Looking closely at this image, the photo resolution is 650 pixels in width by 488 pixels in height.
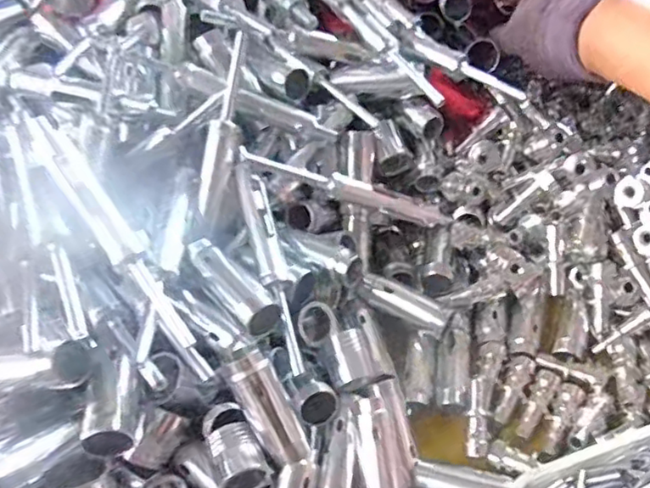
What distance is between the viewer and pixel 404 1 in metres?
0.501

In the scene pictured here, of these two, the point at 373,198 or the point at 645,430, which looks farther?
the point at 373,198

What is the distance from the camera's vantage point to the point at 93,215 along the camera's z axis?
363mm

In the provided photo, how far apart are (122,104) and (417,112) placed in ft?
0.644

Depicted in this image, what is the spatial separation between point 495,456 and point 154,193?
278 mm

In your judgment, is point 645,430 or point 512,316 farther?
point 512,316

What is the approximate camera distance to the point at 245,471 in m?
0.338

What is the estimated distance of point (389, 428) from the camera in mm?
363

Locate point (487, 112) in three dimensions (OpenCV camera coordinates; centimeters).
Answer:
(13.5, -10.7, 47.8)

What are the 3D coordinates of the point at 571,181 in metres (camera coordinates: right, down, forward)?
(0.189, -0.048, 0.430)

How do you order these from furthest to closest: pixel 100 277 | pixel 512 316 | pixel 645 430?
pixel 512 316 > pixel 100 277 > pixel 645 430

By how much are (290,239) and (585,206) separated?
0.209 meters

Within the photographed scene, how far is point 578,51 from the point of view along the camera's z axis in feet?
1.254

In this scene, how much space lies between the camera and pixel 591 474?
1.055ft

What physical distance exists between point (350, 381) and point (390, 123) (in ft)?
0.673

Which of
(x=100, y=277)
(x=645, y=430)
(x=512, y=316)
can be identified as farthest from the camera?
(x=512, y=316)

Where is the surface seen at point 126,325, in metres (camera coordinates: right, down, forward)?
(-0.102, 0.046, 0.357)

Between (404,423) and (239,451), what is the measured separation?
10.2cm

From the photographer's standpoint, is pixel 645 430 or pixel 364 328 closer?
pixel 645 430

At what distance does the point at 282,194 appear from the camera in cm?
41.4

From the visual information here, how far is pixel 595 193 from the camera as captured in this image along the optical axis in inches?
16.49

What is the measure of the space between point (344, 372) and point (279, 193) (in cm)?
12.6

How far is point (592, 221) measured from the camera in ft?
1.300
